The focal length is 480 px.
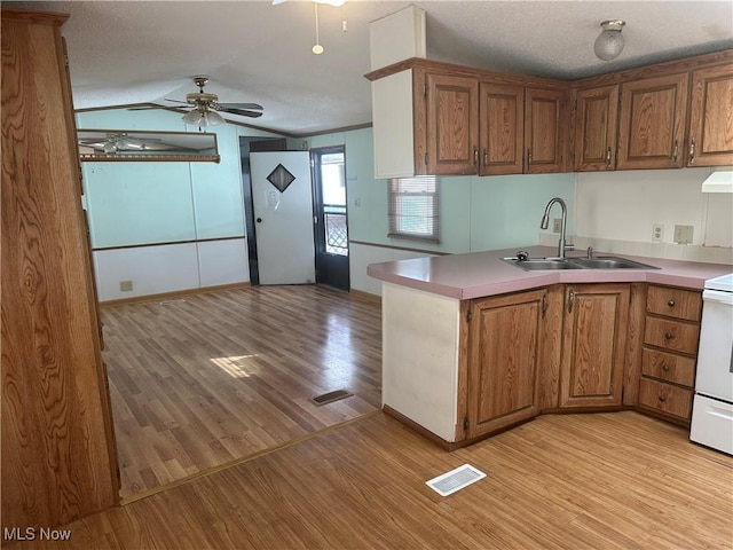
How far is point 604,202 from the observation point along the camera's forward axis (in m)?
3.54

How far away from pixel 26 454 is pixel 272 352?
95.5 inches

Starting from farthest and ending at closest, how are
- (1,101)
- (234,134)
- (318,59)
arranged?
(234,134) > (318,59) > (1,101)

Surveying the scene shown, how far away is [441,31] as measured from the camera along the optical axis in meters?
2.86

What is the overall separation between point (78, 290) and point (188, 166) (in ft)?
16.5

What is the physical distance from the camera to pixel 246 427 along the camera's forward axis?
9.84ft

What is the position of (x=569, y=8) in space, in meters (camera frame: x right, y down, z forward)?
(1.04, -1.36, 2.47)

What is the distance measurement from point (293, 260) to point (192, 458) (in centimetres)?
480

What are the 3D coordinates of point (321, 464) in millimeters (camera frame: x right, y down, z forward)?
(-241, 1009, 2572)

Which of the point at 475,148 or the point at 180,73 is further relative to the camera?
the point at 180,73

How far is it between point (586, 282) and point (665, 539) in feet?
4.45

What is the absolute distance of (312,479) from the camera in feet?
8.00

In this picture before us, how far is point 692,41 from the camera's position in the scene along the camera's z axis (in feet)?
8.88

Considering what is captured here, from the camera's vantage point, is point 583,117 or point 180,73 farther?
point 180,73

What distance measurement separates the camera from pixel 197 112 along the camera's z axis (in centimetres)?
422

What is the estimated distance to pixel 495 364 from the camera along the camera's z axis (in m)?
2.69

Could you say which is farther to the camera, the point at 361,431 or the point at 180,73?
the point at 180,73

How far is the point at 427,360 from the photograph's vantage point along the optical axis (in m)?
2.72

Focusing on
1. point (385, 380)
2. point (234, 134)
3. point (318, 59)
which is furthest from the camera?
point (234, 134)

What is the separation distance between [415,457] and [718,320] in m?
1.72

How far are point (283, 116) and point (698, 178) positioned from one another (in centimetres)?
455

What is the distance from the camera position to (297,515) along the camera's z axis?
86.0 inches

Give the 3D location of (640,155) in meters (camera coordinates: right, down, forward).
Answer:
(1.72, -0.75, 3.03)
